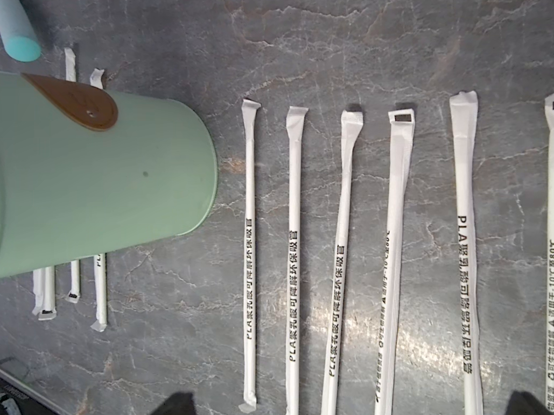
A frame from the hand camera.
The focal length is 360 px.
The distance from the camera to point x=229, y=26 is 276mm.
From the lens, point x=13, y=167 is about 193mm away.
The camera is separated from point x=519, y=150 by 175mm.
The range from the camera to point x=476, y=185 is 190mm.
Seen from the camera, of point x=477, y=14 and point x=46, y=336 the further one is point x=46, y=336.
The distance separating point x=367, y=15 and point x=46, y=336 is roughly 467mm.
Taking depth into account, point x=477, y=14 and point x=519, y=150 are 73mm apart.
